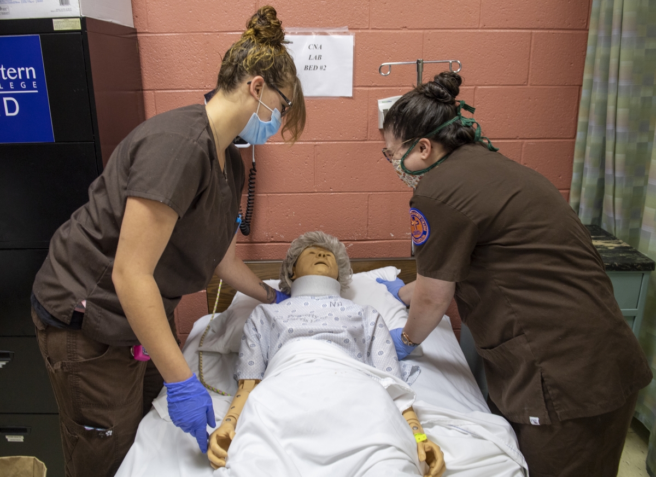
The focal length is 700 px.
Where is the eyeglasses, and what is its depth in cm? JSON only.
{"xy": [285, 98], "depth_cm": 180.0}
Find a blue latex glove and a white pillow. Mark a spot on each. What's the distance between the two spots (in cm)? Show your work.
Blue latex glove: at (191, 408), depth ≈ 171.3 cm
White pillow: at (355, 292), depth ≈ 253.3 cm
Offset in the image plane ≈ 48.6 cm
Depth offset = 253.3 - 171.3 = 82.0 cm
Distance = sqrt(offset in the image plane^2 + depth offset^2) = sqrt(48.6^2 + 82.0^2) = 95.3 cm
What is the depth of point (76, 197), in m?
2.154
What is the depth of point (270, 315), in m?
2.178
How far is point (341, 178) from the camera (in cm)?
262.1
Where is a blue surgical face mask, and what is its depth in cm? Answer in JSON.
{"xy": [261, 127], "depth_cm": 179.9}
